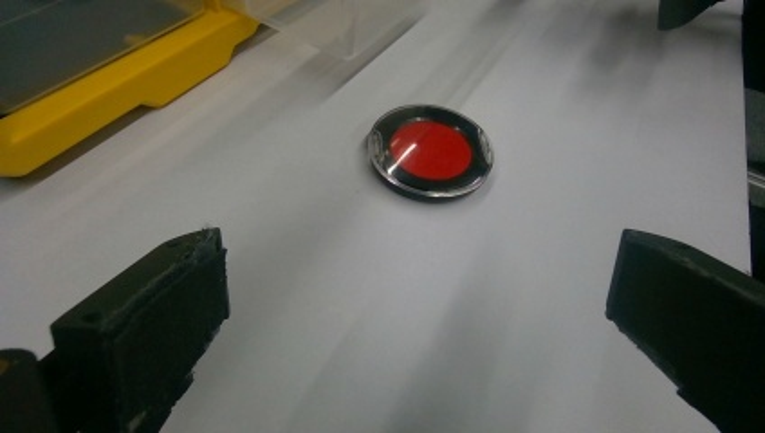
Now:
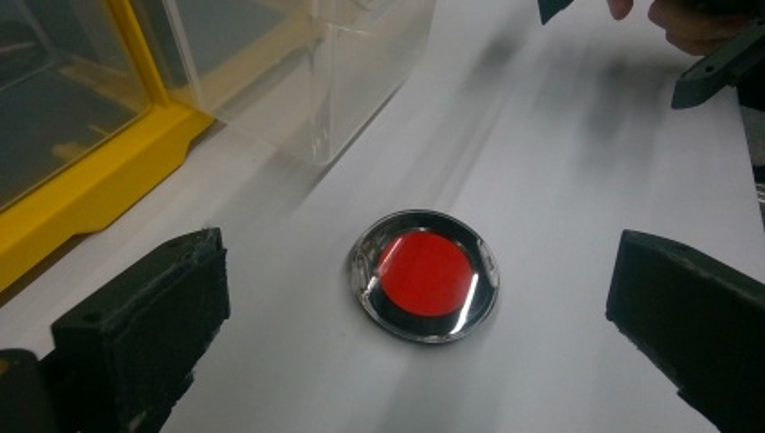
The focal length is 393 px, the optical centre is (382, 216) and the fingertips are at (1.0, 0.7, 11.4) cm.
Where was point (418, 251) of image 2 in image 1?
[427, 136]
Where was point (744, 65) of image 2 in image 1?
out of view
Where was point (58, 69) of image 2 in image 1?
out of view
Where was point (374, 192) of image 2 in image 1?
[393, 94]
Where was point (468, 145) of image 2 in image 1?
[479, 64]
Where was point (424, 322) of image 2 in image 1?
[429, 182]
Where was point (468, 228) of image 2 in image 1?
[471, 121]
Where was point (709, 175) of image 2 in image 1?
[701, 105]
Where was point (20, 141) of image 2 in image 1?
[96, 30]
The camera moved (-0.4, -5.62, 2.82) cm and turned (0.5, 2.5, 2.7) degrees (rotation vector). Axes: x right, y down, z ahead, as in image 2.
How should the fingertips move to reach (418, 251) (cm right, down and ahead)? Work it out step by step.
In image 1: (427, 136)
Lens distortion: small
With the camera's turn undone = (427, 136) rotated by (-0.5, -2.5, -2.7) degrees = (406, 138)
Disparity in y = 138 - 251 = -113 px
Pixels from centre = 138 - 216 = -78 px
Depth = (focal length × move down - pixels from centre × move ahead) / disparity = (393 × (-5.62) - (-78) × 2.82) / (-113) = (-2208.66 - (-219.96)) / (-113) = -1988.7 / (-113) = 17.6 cm
Right of the camera = (x - centre x) × depth / focal length = (418 - 382) × 17.6 / 393 = 1.6 cm
Down from the camera = (y - centre y) × depth / focal length = (251 - 216) × 17.6 / 393 = 1.6 cm
From the fingertips = (right, down, depth) - fingertips = (1.6, 1.6, 17.6) - (1.0, 0.7, 11.4) = (0.6, 0.9, 6.2) cm
Between the fingers? no
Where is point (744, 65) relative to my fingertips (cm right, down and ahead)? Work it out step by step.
In image 1: out of view, so can't triangulate
Depth by eye ≈ 17.3 cm
Right of the camera = (x - centre x) × depth / focal length = (744 - 382) × 17.3 / 393 = 15.9 cm
Down from the camera = (y - centre y) × depth / focal length = (65 - 216) × 17.3 / 393 = -6.6 cm
From the fingertips = (right, down, depth) - fingertips = (15.9, -6.6, 17.3) - (1.0, 0.7, 11.4) = (14.9, -7.3, 5.9) cm
Between the fingers? no
